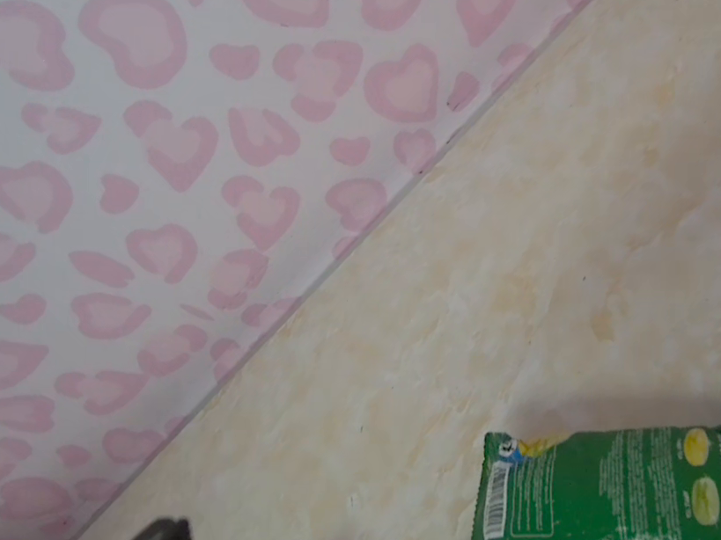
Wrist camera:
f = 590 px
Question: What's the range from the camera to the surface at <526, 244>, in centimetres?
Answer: Approximately 41.6 cm

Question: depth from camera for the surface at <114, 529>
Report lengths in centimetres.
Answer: Approximately 71.5 cm

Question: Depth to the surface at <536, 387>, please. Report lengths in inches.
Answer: Approximately 14.3 in

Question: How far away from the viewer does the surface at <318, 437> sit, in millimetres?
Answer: Approximately 512 mm

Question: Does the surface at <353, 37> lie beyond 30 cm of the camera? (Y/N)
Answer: Y

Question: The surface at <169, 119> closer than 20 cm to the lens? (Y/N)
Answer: N

